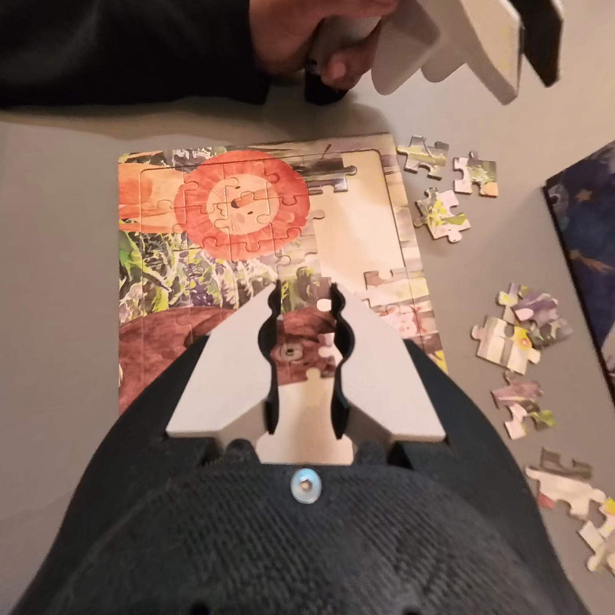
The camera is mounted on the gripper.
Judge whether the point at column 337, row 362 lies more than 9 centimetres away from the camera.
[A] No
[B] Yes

[B]

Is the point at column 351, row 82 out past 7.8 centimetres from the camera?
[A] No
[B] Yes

[B]

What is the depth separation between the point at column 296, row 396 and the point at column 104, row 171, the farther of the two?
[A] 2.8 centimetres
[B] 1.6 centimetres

[A]

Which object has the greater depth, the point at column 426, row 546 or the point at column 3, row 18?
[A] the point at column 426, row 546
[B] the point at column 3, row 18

[B]

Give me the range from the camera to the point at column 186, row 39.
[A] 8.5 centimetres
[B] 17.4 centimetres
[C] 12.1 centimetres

[B]

